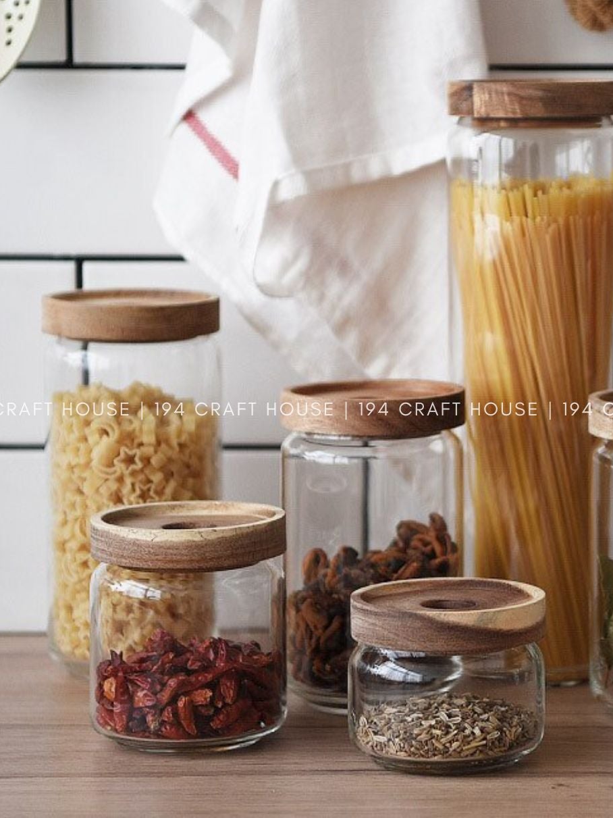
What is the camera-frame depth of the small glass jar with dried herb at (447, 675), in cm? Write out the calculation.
Opposite edges: (348, 677), (545, 677)
True size parallel to the image plane ≈ 9.0 cm
Size in the image = 545 − 348 = 197 px
Focal length ≈ 2370 px
Distance = focal length × true size ÷ size in the image = 2370 × 9.0 ÷ 197 = 108.3 cm
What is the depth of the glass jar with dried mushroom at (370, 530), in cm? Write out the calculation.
Opposite edges: (341, 381), (341, 714)
True size parallel to the image plane ≈ 16.6 cm
Size in the image = 714 − 381 = 333 px
Distance = focal length × true size ÷ size in the image = 2370 × 16.6 ÷ 333 = 118.1 cm
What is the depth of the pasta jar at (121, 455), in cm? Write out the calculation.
Opposite edges: (75, 289), (85, 670)
True size parallel to the image plane ≈ 19.5 cm
Size in the image = √((85 − 75)² + (670 − 289)²) = 381 px
Distance = focal length × true size ÷ size in the image = 2370 × 19.5 ÷ 381 = 121.3 cm
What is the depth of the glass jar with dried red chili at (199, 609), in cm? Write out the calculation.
Opposite edges: (187, 501), (187, 749)
True size parallel to the image plane ≈ 11.6 cm
Size in the image = 749 − 501 = 248 px
Distance = focal length × true size ÷ size in the image = 2370 × 11.6 ÷ 248 = 110.9 cm
